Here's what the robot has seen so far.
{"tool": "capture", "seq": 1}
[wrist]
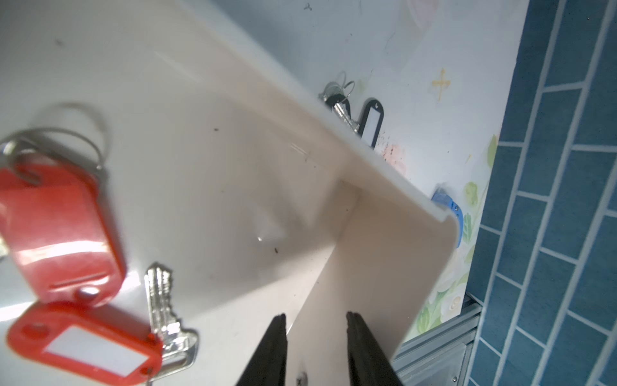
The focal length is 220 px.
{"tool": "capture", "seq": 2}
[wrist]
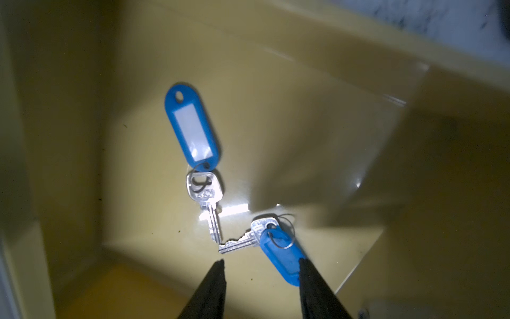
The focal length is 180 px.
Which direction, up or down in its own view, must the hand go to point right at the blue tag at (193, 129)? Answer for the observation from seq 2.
Up.

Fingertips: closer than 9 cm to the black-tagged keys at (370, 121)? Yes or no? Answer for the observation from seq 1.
No.

